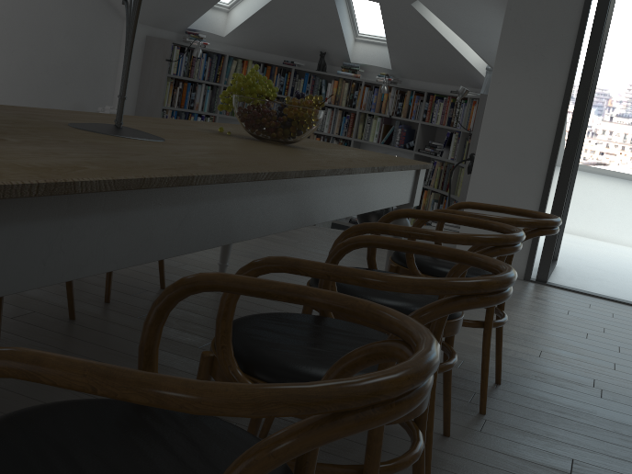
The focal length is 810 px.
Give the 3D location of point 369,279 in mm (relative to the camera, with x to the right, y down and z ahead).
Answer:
(95, 75, 1431)

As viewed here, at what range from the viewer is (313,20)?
10.1 metres

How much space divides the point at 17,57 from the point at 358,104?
4327mm

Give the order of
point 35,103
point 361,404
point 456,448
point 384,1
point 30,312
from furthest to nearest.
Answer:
point 384,1 > point 35,103 > point 30,312 > point 456,448 > point 361,404

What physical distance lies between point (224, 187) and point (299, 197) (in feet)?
1.61

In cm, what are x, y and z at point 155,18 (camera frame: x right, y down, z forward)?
(-185, -252, 940)

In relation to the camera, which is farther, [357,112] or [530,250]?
[357,112]

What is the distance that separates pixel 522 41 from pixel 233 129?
114 inches

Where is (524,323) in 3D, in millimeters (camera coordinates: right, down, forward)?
(1149, 477, 4450)

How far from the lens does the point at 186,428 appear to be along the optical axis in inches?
47.1

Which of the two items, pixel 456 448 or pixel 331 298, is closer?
pixel 331 298

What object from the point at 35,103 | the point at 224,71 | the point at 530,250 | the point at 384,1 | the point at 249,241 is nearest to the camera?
the point at 249,241

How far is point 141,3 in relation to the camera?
216 centimetres

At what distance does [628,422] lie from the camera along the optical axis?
311 centimetres

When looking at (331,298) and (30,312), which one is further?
(30,312)

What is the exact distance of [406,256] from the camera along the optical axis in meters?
2.91

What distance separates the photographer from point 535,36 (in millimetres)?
5631

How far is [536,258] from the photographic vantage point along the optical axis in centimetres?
699

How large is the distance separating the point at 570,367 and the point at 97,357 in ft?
7.01

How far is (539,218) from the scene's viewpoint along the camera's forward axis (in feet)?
10.3

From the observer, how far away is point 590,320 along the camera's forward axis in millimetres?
4851

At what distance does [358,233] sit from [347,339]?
47 cm

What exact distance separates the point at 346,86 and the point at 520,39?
506 cm
